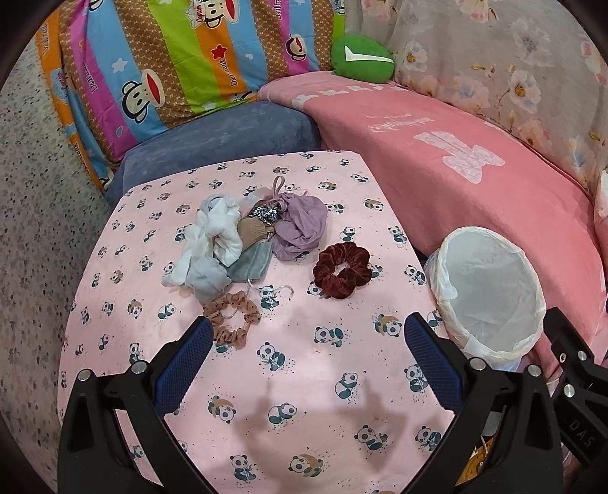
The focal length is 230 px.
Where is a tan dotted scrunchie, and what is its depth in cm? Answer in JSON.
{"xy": [212, 311], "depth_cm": 27.6}
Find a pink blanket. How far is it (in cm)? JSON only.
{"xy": [446, 170], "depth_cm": 42.7}
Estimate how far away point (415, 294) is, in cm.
29.7
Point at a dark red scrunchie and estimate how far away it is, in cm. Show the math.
Pixel: (357, 275)
Opposite edges: (317, 286), (367, 251)
Apparent size = √((367 - 317)² + (286 - 251)²) = 61 px
Real size ≈ 8.5 cm
Distance = focal length · real size / apparent size = 230 · 8.5 / 61 = 32.0 cm
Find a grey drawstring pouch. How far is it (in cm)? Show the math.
Pixel: (252, 265)
Opposite edges: (235, 282), (272, 245)
Apparent size = √((272 - 235)² + (282 - 245)²) = 52 px
Real size ≈ 7.7 cm
Distance = focal length · real size / apparent size = 230 · 7.7 / 52 = 34.1 cm
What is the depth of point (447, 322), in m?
0.259
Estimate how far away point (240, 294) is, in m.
0.291
